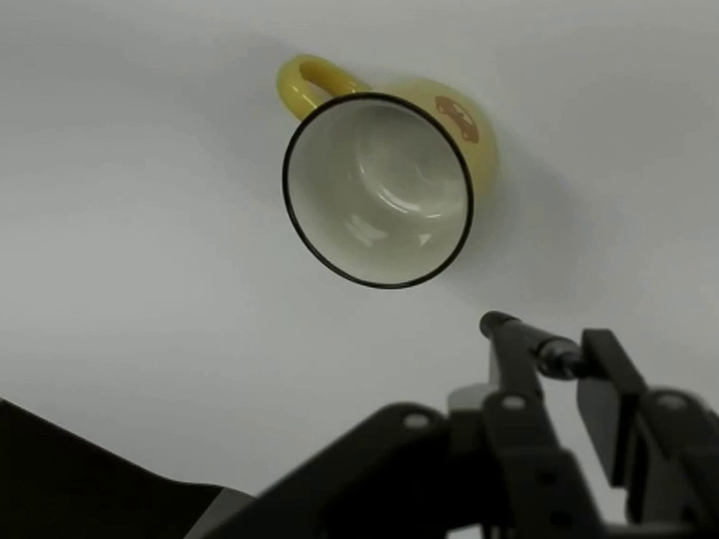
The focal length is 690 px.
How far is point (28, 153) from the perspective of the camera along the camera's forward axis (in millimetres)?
501

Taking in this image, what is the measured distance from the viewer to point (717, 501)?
0.285 feet

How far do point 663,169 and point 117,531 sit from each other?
0.96 m

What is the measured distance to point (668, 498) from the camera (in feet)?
0.34

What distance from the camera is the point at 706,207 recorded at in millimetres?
354

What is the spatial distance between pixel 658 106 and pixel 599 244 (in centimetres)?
8.3

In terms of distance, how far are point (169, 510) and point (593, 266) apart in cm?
89.6

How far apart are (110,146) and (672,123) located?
348 millimetres

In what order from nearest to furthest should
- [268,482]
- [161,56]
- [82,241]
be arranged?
[161,56] → [82,241] → [268,482]

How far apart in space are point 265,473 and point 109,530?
602 mm

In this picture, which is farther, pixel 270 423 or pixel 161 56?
pixel 270 423

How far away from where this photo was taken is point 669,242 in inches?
14.53

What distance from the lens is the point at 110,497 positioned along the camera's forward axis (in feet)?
3.54

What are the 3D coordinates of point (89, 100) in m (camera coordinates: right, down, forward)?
(-0.170, -0.107, 0.464)

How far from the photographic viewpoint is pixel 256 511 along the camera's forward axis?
0.10 metres

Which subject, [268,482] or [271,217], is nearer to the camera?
[271,217]

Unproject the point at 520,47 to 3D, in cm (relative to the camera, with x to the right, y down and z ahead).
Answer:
(8.4, -11.6, 35.7)

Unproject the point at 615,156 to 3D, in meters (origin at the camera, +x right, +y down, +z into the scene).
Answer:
(0.138, -0.061, 0.361)

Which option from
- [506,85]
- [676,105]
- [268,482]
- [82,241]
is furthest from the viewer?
[268,482]

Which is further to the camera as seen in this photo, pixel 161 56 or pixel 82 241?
pixel 82 241

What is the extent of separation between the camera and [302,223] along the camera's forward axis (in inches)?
13.75

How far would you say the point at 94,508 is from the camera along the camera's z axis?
41.77 inches

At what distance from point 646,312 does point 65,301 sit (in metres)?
0.42
